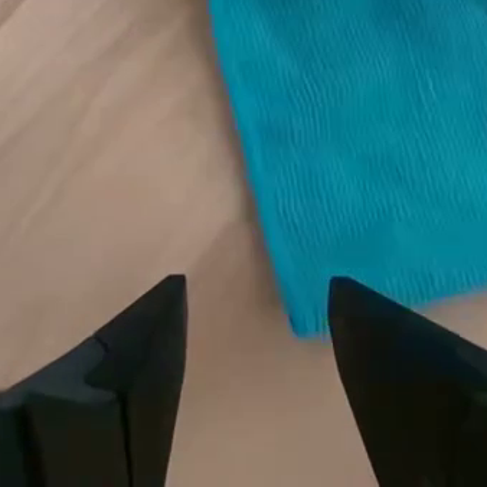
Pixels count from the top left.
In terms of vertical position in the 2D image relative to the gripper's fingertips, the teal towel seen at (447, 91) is further up.
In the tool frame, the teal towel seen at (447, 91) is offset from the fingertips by 6.9 centimeters right, 4.4 centimeters up and 6.5 centimeters forward.
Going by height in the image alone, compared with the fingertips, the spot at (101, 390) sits lower.
